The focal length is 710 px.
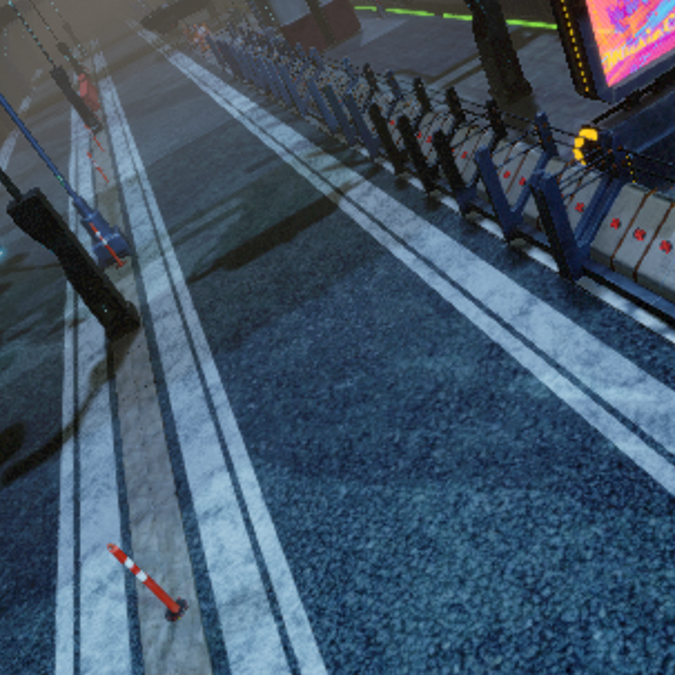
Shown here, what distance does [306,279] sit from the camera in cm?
1035

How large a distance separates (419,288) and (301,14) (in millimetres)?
14800

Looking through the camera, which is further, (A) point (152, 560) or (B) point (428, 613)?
(A) point (152, 560)

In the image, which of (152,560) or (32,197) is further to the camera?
(32,197)

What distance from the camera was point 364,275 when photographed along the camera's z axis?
31.8 feet

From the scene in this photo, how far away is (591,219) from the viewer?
289 inches

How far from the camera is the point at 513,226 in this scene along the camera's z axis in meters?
8.50

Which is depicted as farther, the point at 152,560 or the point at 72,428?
the point at 72,428

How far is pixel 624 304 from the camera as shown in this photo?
6792 mm

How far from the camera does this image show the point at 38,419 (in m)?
10.7

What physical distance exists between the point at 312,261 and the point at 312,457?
4.13 m

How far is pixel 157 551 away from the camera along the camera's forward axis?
7.29 m

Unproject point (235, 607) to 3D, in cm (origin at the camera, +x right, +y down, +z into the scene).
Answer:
(-83, 227, 631)

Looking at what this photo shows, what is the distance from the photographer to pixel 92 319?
504 inches

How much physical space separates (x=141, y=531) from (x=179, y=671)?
6.23ft

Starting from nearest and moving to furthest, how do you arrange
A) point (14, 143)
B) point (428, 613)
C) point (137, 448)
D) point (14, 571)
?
point (428, 613)
point (14, 571)
point (137, 448)
point (14, 143)

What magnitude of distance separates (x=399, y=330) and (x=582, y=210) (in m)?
2.47

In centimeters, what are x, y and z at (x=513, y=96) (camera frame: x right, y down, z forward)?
(304, -413, 1174)

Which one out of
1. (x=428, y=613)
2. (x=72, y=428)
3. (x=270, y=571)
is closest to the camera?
(x=428, y=613)

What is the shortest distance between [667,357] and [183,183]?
42.9 ft

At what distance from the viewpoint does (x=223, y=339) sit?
10.1m

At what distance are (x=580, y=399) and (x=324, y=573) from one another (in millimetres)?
2662

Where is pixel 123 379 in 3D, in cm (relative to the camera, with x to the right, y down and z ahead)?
(-295, 56, 1044)
